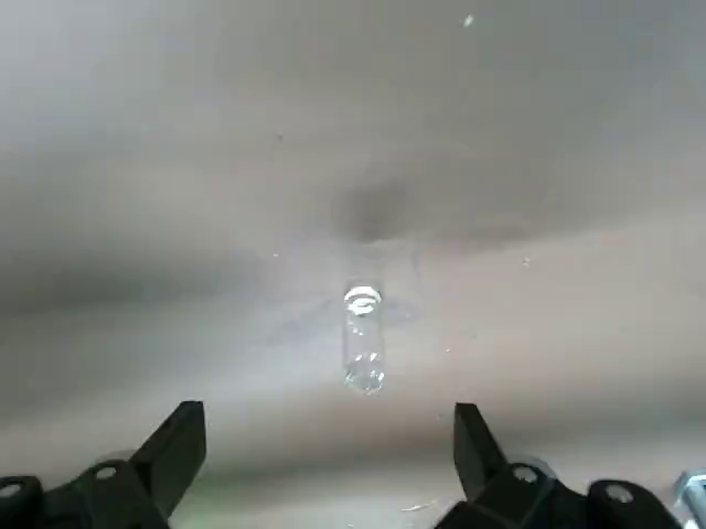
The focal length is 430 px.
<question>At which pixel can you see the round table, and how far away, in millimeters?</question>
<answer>There isn't a round table in this view.</answer>
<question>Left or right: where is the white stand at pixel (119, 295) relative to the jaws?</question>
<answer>I can't find the white stand in this picture.</answer>
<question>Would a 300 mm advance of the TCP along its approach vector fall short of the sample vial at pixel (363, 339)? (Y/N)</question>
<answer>N.</answer>
